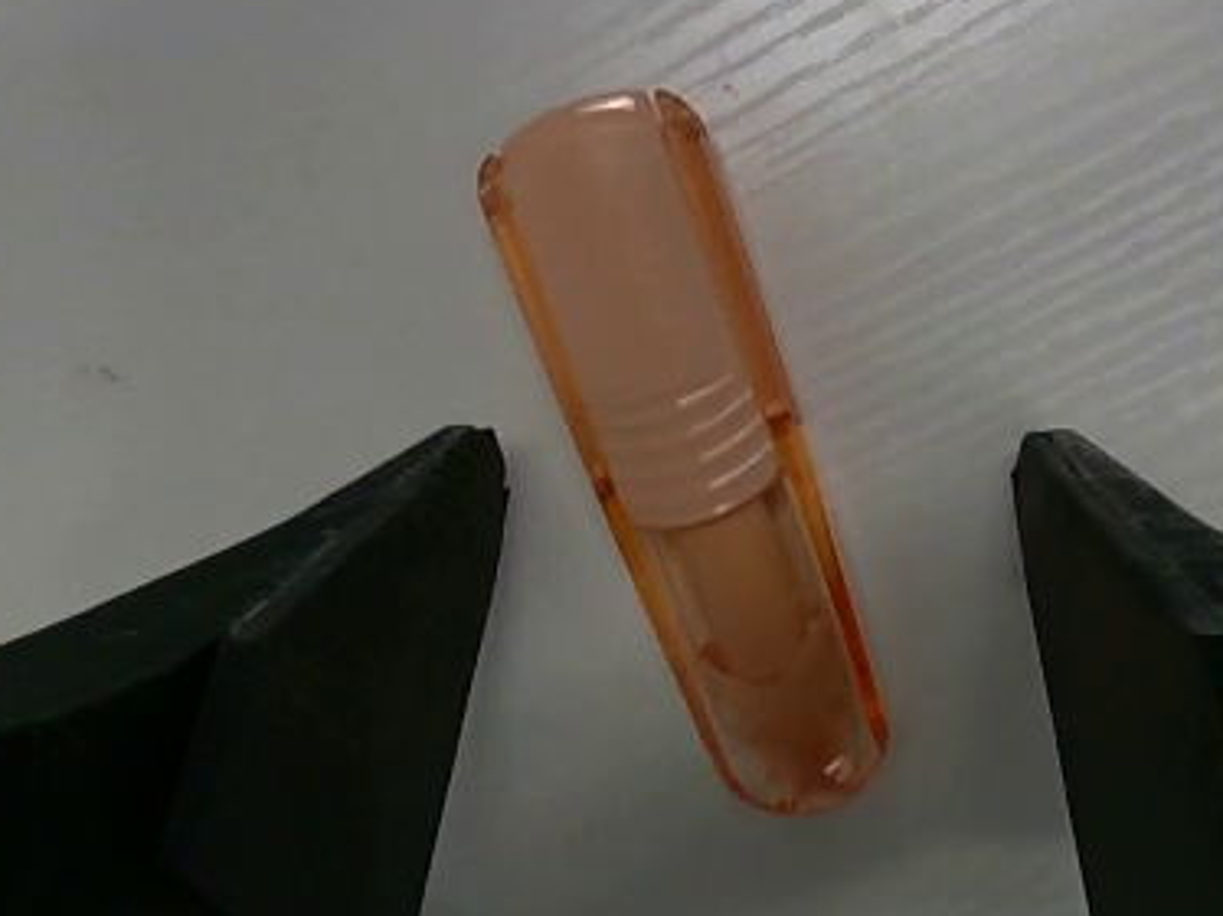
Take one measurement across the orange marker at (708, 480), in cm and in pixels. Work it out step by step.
Real span ≈ 8.4 cm
Edges: (571, 106), (829, 806)
Span in the image = √((829 - 571)² + (806 - 106)²) = 746 px
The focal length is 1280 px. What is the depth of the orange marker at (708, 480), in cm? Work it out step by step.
Distance = focal length × real span / span in the image = 1280 × 8.4 / 746 = 14.4 cm
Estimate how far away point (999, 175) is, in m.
0.15
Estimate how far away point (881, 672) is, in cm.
15.1
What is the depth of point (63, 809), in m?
0.06
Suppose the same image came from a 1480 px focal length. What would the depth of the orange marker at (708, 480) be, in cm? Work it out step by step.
Distance = focal length × real span / span in the image = 1480 × 8.4 / 746 = 16.7 cm
